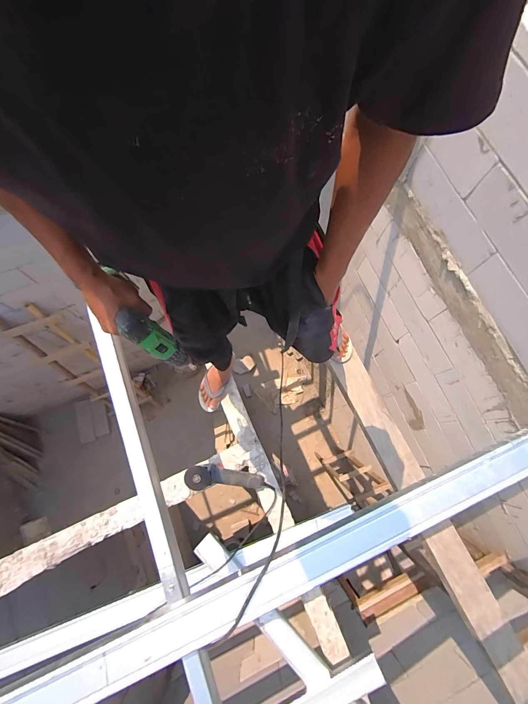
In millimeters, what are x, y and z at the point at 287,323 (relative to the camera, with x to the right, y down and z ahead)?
(45, -53, 592)

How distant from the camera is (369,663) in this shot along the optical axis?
40.64 inches

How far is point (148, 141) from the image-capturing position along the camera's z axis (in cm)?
18.3

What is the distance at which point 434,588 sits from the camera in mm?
2040

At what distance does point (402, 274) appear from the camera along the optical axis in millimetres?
1933

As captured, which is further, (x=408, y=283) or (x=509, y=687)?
(x=408, y=283)

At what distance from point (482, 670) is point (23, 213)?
226.7cm

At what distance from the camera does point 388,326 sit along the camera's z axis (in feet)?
7.568

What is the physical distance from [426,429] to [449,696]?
1391 mm

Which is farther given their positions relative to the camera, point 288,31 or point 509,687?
point 509,687

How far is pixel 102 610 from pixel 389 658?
1.565 metres

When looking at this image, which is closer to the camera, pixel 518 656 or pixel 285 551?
pixel 285 551

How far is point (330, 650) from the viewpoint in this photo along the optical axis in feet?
3.649

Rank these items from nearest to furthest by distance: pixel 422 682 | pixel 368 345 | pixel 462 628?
pixel 422 682 < pixel 462 628 < pixel 368 345

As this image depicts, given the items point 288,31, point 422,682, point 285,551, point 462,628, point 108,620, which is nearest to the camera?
point 288,31

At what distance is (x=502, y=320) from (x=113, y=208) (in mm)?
1654

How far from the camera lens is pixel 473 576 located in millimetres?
1125

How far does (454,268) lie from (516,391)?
64.5 centimetres

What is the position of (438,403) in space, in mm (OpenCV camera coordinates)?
(1158, 345, 2078)

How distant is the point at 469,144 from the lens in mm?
1242

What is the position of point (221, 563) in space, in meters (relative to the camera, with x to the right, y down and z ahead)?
(-0.149, 0.748, 1.105)

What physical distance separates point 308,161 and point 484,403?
1.879m

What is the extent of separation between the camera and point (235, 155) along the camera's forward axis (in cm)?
20.1
